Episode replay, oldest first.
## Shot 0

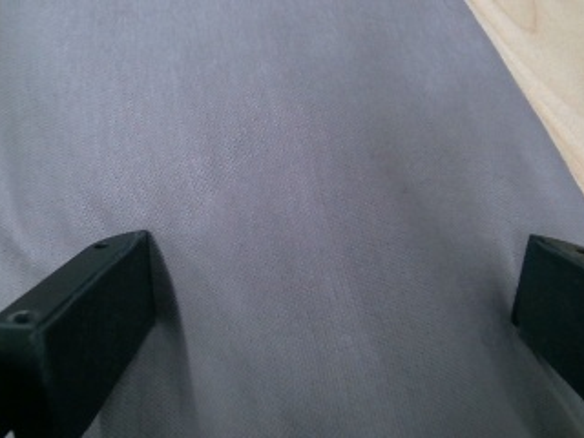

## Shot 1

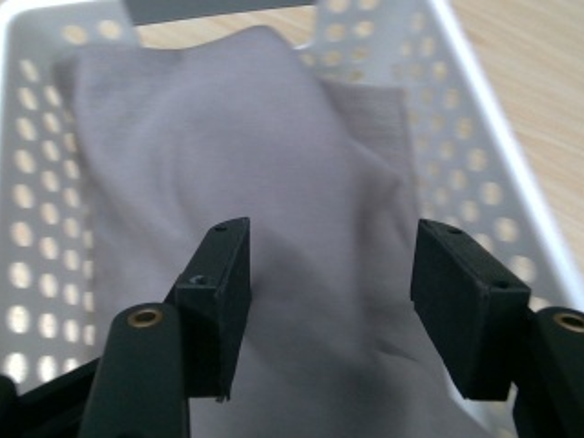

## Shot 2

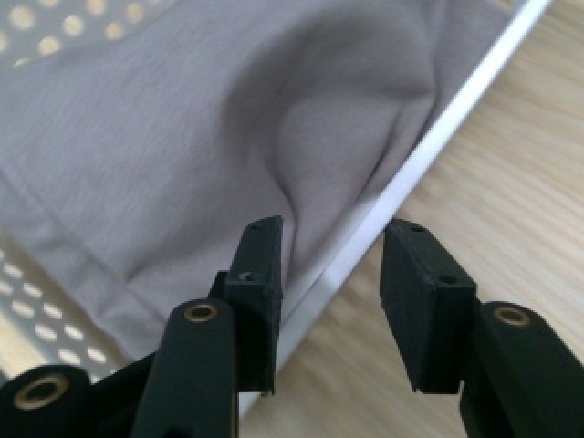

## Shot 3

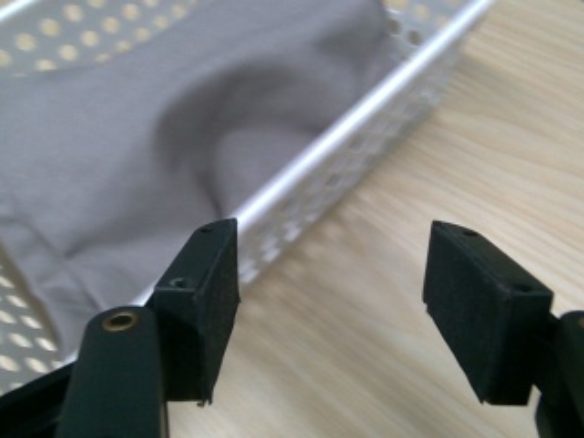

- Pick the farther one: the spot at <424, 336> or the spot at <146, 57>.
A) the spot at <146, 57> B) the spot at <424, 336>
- A) the spot at <146, 57>
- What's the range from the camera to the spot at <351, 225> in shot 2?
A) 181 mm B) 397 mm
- A) 181 mm
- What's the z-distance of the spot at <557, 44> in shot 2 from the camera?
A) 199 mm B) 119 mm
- A) 199 mm
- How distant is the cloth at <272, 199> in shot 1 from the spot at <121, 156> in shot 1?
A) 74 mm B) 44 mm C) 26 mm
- A) 74 mm
